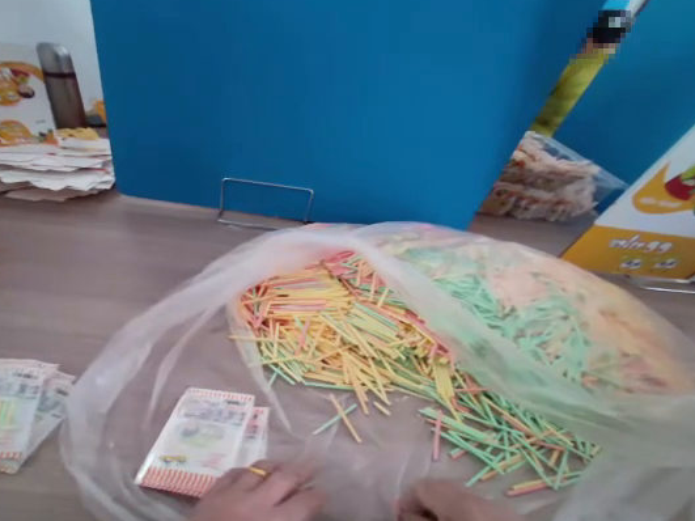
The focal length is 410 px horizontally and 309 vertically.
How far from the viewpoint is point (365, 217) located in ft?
2.405

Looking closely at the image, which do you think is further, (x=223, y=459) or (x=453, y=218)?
(x=453, y=218)

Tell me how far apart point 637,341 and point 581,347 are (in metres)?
0.107

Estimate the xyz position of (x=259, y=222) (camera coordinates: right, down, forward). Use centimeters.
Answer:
(-15.4, -8.4, 70.7)

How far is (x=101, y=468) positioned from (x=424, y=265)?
43.4cm

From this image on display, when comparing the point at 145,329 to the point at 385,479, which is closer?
the point at 385,479

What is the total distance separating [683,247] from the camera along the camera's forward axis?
782mm

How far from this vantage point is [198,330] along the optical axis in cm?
42.2

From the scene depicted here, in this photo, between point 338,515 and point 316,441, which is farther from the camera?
point 316,441

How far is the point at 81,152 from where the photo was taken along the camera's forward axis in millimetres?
739

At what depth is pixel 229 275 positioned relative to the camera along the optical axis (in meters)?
0.451

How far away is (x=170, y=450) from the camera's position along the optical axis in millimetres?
286

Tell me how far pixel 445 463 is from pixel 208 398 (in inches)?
9.14

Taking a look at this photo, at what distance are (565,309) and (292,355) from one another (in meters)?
0.361

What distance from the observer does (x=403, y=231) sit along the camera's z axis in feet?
2.107

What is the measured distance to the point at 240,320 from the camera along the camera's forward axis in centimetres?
45.5

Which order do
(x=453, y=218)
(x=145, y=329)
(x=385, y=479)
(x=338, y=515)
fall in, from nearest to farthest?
(x=338, y=515) < (x=385, y=479) < (x=145, y=329) < (x=453, y=218)

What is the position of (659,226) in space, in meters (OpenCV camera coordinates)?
(0.480, -0.063, 0.731)

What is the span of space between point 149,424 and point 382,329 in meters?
0.270

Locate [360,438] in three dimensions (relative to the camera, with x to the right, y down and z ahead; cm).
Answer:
(1.3, 21.9, 35.6)

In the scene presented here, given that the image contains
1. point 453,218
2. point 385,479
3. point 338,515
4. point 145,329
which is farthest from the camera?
point 453,218

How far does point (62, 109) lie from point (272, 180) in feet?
1.940

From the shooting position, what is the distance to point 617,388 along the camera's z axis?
48.3cm
